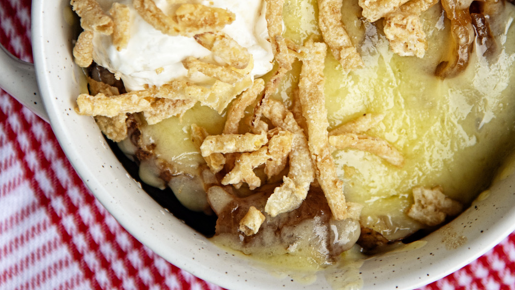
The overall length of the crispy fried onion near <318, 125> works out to 40 millimeters.
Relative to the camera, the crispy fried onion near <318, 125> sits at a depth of 247 millimeters.
